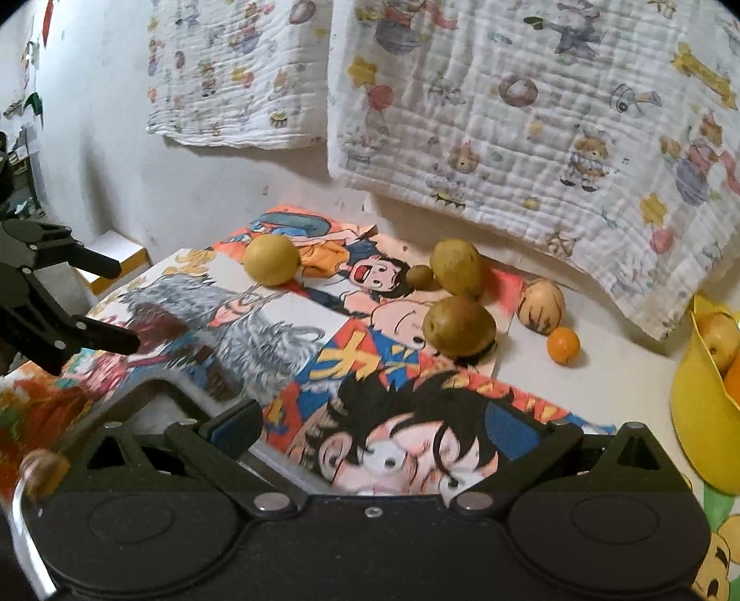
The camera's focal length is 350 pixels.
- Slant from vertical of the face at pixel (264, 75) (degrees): 6
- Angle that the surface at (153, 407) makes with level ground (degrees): 2
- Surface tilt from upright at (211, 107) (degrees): 0
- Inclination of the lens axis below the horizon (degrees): 38
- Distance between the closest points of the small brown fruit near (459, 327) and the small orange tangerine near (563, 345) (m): 0.064
